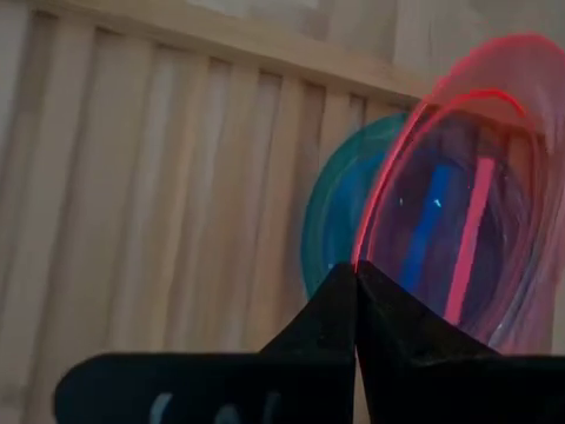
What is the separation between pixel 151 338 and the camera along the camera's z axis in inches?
7.51

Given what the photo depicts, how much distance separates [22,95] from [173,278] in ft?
0.349

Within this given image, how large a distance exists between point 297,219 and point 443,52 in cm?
15.2

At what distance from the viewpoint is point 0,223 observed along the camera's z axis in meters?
0.178

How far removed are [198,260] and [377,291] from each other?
0.132m

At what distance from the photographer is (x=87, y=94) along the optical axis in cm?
19.0

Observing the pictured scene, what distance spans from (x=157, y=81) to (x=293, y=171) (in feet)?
0.270

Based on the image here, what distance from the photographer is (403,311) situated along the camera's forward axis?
0.072 meters

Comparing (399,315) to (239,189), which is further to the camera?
(239,189)

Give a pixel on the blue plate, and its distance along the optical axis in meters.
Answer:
(331,212), 0.200 meters

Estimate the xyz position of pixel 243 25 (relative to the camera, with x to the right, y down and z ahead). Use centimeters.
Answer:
(-2.0, -9.7, 20.0)

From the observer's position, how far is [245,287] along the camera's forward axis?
0.667ft

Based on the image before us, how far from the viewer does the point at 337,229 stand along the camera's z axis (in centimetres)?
19.8

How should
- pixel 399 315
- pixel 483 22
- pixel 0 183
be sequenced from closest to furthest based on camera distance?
pixel 399 315
pixel 0 183
pixel 483 22

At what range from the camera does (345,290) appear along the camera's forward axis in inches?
3.28

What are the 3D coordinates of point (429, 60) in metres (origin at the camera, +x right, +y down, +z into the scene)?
(0.096, -0.099, 0.242)

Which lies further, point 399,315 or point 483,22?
point 483,22

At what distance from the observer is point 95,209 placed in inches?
7.39
